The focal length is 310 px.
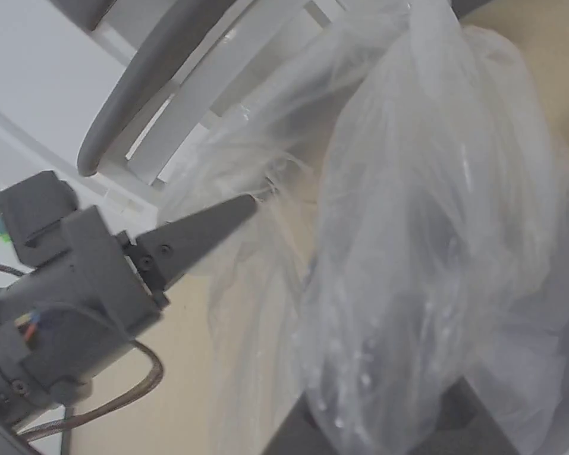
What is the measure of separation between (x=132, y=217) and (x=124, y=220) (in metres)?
0.034

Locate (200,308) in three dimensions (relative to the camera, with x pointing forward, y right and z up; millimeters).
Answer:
(1015, -268, -257)

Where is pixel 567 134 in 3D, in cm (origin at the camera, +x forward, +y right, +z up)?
(29.7, 39.2, 11.4)

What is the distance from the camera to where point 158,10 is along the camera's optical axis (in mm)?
689

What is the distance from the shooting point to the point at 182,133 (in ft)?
1.158

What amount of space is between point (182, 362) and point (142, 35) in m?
0.910

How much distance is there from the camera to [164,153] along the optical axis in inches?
14.36

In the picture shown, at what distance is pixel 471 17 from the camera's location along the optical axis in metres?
0.540

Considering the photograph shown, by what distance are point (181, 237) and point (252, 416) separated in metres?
0.595

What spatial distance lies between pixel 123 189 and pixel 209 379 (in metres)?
0.621

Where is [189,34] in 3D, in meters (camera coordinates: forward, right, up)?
(0.266, -0.102, 0.176)

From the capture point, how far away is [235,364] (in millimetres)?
699

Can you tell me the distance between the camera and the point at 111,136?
0.321m

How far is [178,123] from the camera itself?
346 mm

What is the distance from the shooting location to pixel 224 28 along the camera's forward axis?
0.291m

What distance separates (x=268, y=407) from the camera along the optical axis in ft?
1.897
